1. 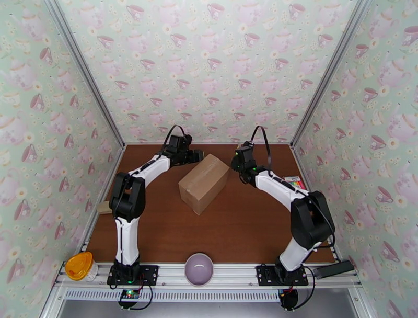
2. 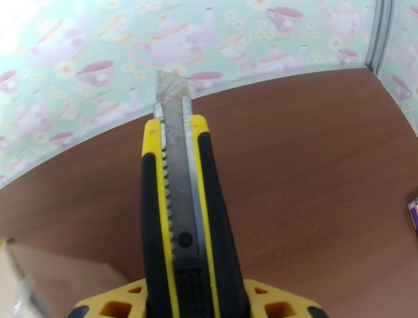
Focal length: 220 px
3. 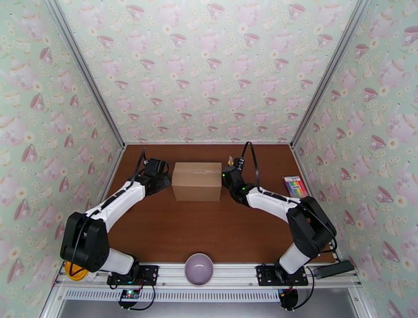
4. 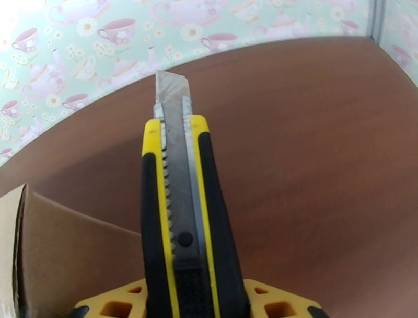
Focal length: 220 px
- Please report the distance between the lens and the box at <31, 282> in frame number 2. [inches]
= 10.7
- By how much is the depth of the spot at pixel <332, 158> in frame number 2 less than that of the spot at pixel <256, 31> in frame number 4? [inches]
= 3.4
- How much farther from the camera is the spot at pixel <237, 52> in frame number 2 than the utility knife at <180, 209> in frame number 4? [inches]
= 9.7
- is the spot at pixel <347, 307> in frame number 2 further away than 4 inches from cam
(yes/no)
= Yes.
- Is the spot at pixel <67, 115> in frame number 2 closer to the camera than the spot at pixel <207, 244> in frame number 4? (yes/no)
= No.
